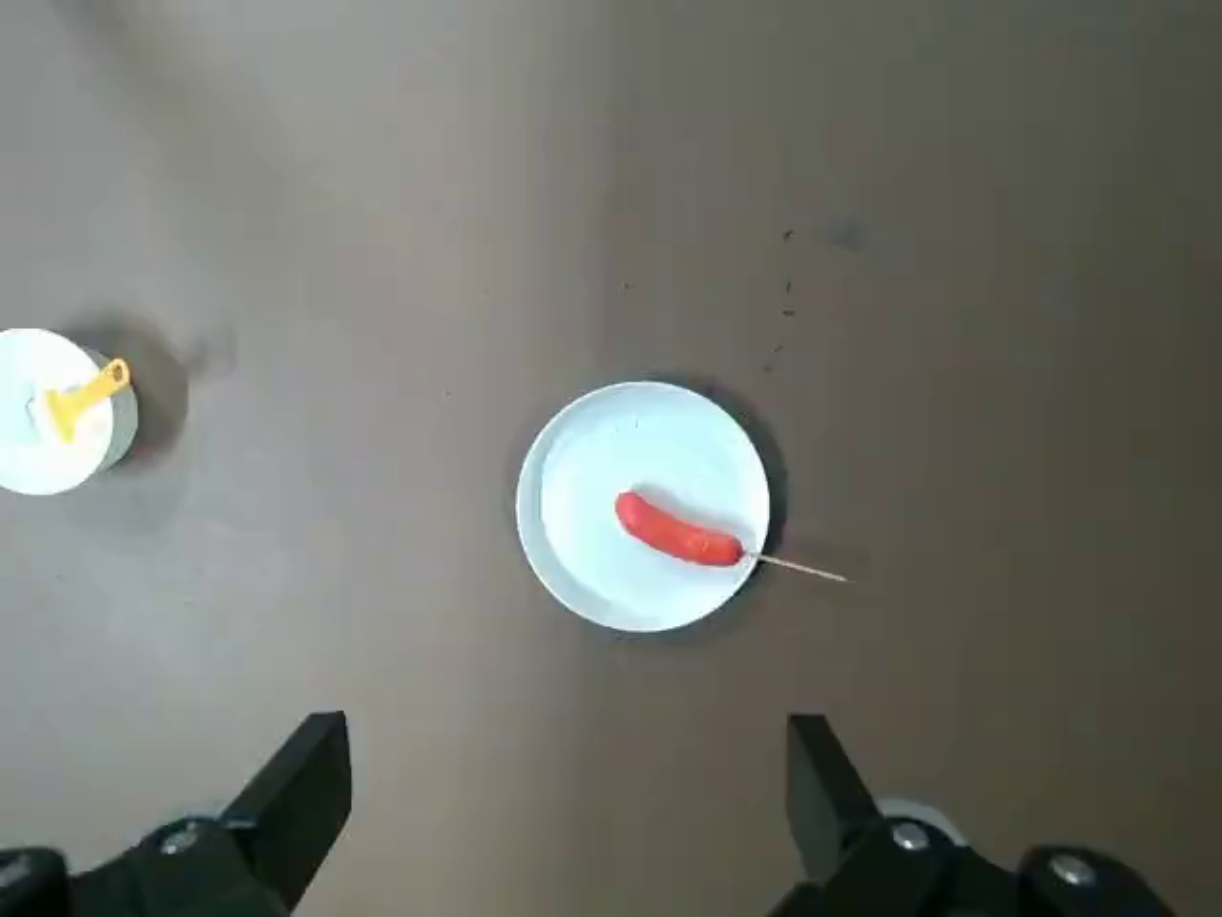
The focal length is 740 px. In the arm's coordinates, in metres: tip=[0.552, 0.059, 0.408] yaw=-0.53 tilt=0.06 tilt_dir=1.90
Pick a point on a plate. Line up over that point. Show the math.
Plate: pixel (592, 459)
Where the gripper would land: (627, 496)
Gap right in the image ≈ -0.026 m
Gap up in the image ≈ 0.027 m
Image right, in the arm's axes = (cos(yaw), sin(yaw)) = (cos(-0.53), sin(-0.53)) = (0.863, -0.506)
Image up, in the arm's axes = (-sin(yaw), cos(yaw)) = (0.506, 0.863)
Move = gap right × image right + gap up × image up = -0.026 × (0.863, -0.506) + 0.027 × (0.506, 0.863) = (-0.009, 0.036) m
Target = tip + move = (0.552, 0.059) + (-0.009, 0.036) = (0.543, 0.095) m
Distance to move = √((-0.009)² + 0.036²) = 0.037 m
Lined up to begin with (within 0.02 m)? 0.037 ≥ 0.02, so no
